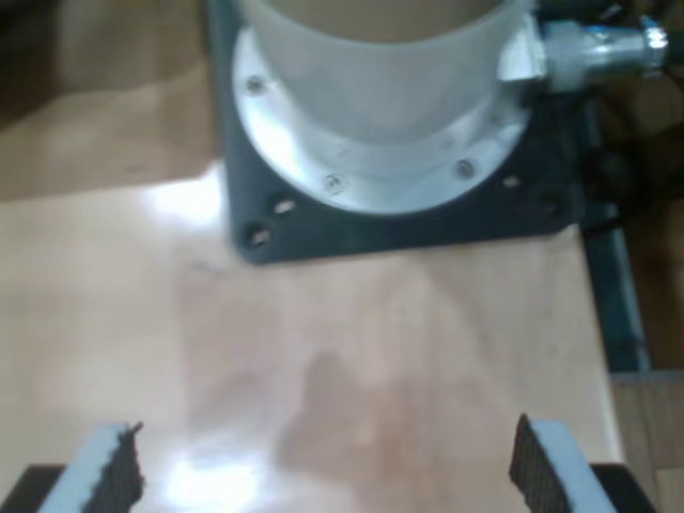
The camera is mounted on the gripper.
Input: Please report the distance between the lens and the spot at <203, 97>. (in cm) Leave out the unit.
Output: 28.9
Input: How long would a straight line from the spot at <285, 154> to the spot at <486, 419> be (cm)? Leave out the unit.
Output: 13.3
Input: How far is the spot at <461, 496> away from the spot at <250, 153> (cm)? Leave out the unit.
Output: 16.3
